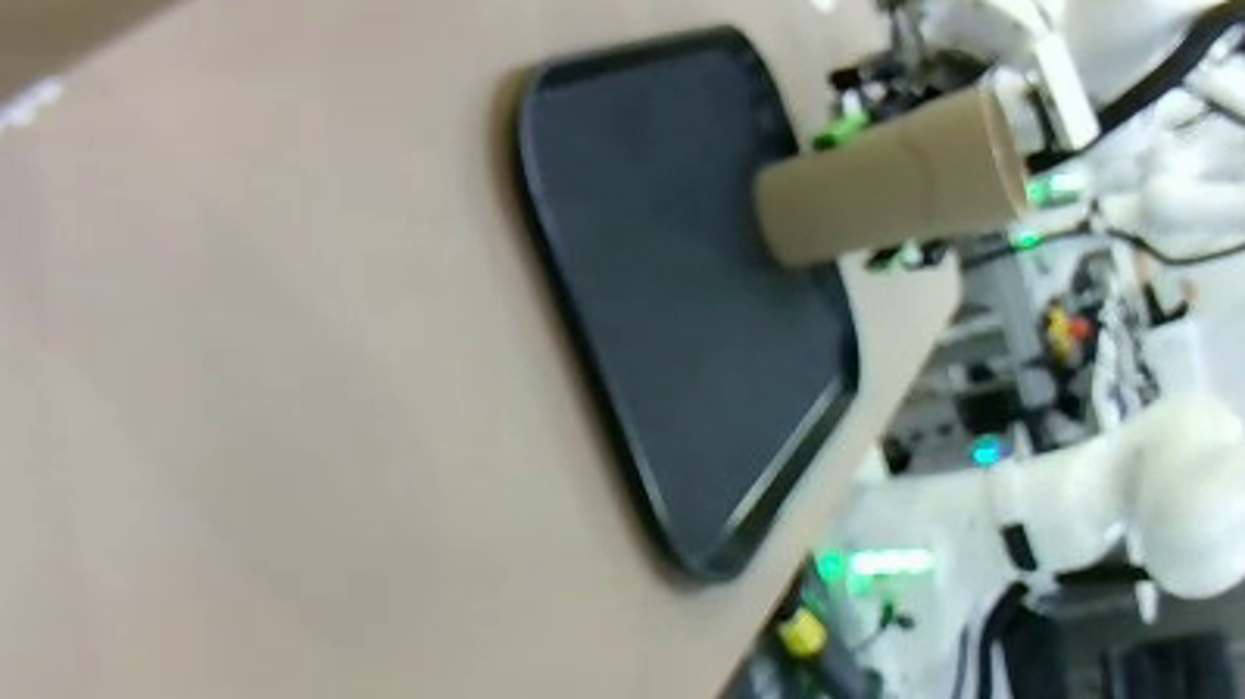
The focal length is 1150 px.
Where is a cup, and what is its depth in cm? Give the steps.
Pixel: (937, 173)
Edges: (869, 128), (906, 241)
Apparent span = √((906 - 869)² + (241 - 128)²) = 119 px
True span ≈ 7.2 cm
Depth = focal length × true span / apparent span = 1150 × 7.2 / 119 = 69.6 cm
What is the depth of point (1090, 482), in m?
0.991
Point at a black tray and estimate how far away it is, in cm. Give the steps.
Pixel: (716, 351)
Edges: (620, 52), (775, 517)
Apparent span = √((775 - 620)² + (517 - 52)²) = 490 px
True span ≈ 26.2 cm
Depth = focal length × true span / apparent span = 1150 × 26.2 / 490 = 61.5 cm
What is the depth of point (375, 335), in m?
0.390
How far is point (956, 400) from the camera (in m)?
2.669
